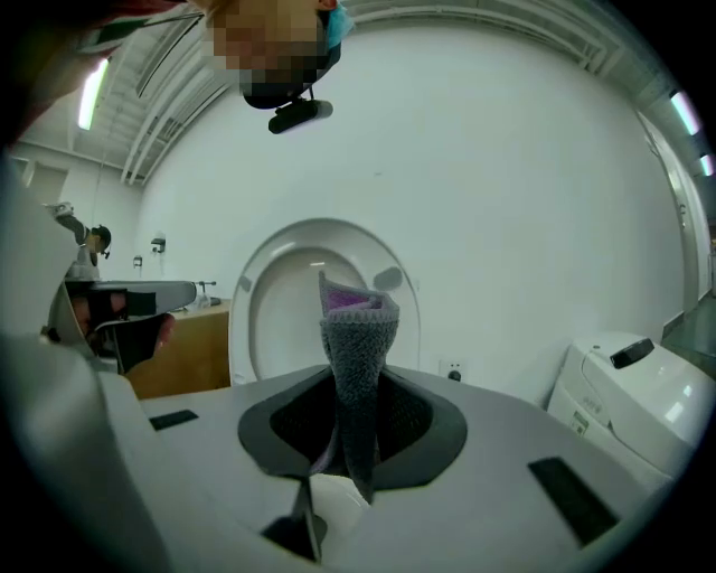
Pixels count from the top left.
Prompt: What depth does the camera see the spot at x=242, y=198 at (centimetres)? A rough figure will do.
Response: 62 cm

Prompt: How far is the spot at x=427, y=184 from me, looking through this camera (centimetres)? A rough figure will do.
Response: 43 cm

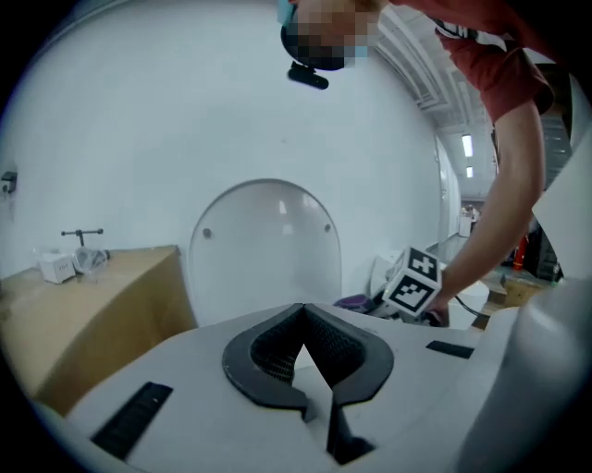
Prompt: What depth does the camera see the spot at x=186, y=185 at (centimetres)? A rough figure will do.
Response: 37 cm

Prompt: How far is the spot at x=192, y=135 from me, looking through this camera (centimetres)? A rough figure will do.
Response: 34 cm

